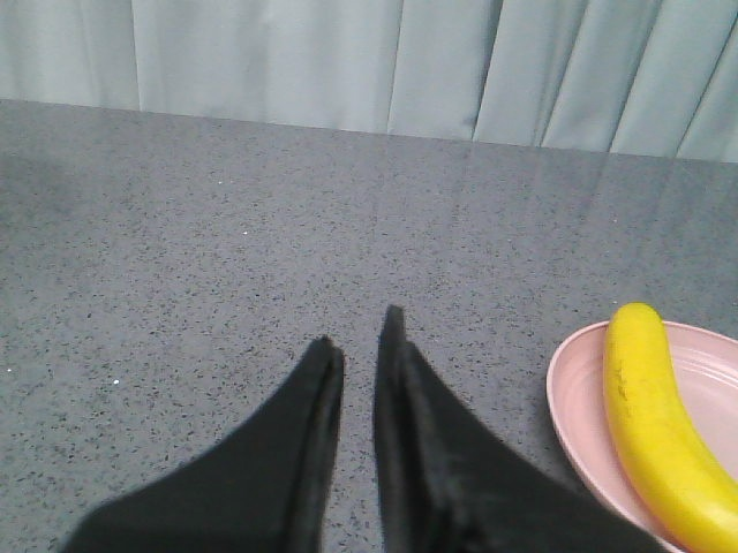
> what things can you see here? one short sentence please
there's a yellow banana-like item on a pink dish, a grey countertop with a pale panelled wall behind it, and the dark blurry gripper in front.
> How much distance separates the camera from pixel x=328, y=330?
40.9 centimeters
> How far does the plate located at x=573, y=403 lie from the point of view of this shot?
35.5 centimeters
> What's the spatial distance between the plate located at x=573, y=403 and pixel x=409, y=302?
14.3 centimeters
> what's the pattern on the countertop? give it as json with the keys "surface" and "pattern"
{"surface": "countertop", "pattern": "speckled"}
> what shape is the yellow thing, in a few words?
long and slightly curved
> For pixel x=401, y=222 and pixel x=409, y=302, how much farther from the camera is the first?
10.7 centimeters
